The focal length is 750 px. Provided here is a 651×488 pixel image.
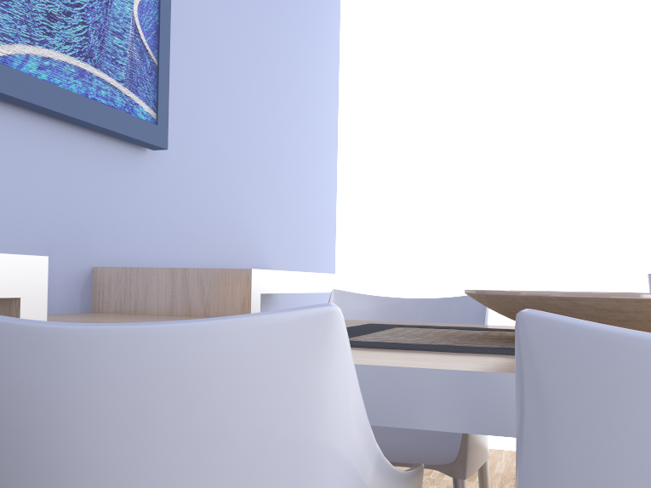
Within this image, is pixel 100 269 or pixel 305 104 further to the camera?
pixel 305 104

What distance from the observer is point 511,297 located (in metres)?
1.11

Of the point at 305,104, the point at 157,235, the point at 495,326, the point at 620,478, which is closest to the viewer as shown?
the point at 620,478

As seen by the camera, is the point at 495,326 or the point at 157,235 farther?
the point at 157,235

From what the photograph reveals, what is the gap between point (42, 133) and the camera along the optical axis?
1800mm

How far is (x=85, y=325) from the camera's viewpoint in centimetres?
61

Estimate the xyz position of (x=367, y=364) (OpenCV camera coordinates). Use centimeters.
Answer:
(5, 13, 84)

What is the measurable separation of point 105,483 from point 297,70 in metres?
3.04

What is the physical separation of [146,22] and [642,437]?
1920 millimetres

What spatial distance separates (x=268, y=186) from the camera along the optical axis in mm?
3160

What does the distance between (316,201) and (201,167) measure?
124 centimetres

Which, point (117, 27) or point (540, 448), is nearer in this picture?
point (540, 448)

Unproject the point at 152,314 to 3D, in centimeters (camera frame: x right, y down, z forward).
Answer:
(-45, 18, 192)

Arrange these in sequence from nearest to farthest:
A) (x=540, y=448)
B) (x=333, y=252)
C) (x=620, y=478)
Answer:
1. (x=620, y=478)
2. (x=540, y=448)
3. (x=333, y=252)

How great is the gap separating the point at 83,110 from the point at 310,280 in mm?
815

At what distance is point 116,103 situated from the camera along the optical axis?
1.98m

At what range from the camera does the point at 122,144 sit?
213 cm

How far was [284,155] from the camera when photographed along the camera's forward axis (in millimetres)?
3337

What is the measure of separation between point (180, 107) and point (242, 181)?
20.8 inches

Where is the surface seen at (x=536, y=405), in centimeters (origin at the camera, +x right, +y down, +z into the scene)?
(16, 12, 56)

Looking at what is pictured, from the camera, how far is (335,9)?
405cm

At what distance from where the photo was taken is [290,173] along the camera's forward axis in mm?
3409

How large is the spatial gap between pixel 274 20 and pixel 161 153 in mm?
1150
